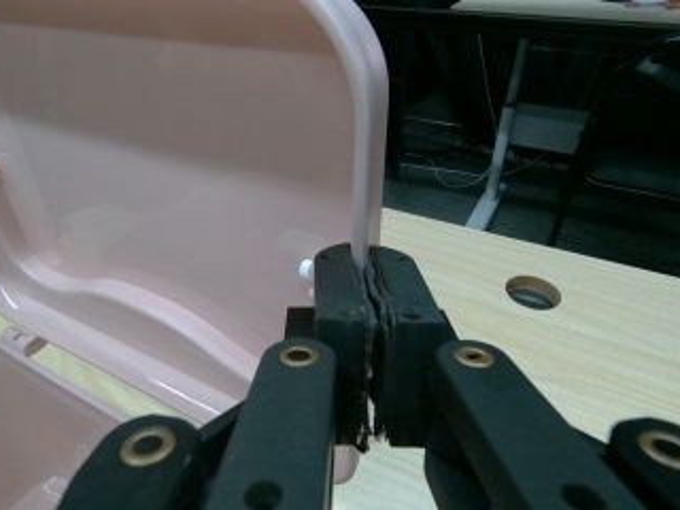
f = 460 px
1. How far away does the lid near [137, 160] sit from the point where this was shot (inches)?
7.0 inches
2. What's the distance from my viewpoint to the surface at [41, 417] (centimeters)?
24.6 centimeters
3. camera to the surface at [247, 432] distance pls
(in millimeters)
55 millimeters
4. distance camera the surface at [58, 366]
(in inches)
14.6 inches
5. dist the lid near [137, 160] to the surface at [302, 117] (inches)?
3.4 inches
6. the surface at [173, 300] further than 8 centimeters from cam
yes
